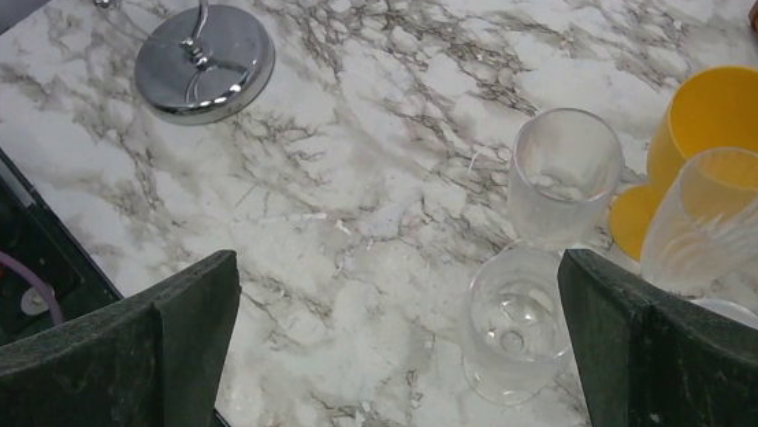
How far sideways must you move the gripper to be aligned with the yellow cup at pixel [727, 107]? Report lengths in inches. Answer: Roughly 7.8 inches to the right for the yellow cup at pixel [727, 107].
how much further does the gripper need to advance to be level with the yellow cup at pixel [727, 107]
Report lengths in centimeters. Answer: 16.9 centimeters.
